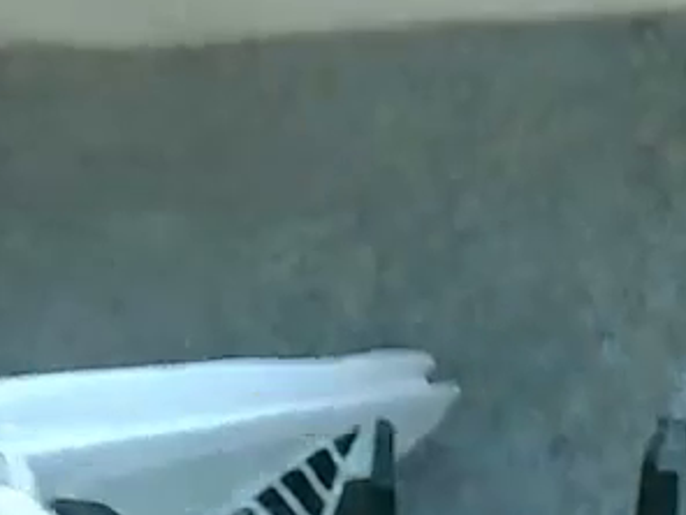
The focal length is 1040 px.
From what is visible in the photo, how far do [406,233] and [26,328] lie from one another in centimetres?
20.0

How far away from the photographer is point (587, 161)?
1.356 feet

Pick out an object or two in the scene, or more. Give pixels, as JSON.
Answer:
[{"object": "pouch", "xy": [54, 458]}]

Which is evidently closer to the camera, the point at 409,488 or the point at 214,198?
the point at 409,488

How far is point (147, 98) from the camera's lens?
0.593m

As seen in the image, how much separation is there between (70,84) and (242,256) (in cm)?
21.5

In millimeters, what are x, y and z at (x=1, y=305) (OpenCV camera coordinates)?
(-167, 23, 544)

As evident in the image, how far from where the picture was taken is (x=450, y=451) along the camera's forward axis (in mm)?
367

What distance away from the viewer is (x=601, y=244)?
38.6 centimetres

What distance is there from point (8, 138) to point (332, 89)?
215mm

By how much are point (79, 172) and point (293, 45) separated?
0.132m

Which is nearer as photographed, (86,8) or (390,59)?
(390,59)

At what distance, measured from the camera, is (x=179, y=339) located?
0.468m

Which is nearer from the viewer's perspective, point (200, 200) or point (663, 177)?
point (663, 177)

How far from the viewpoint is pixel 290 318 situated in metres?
0.444

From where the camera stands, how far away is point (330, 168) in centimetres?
48.8

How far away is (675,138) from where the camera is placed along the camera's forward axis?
398 mm

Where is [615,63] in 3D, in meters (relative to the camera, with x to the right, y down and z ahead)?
(0.117, -0.083, 0.438)
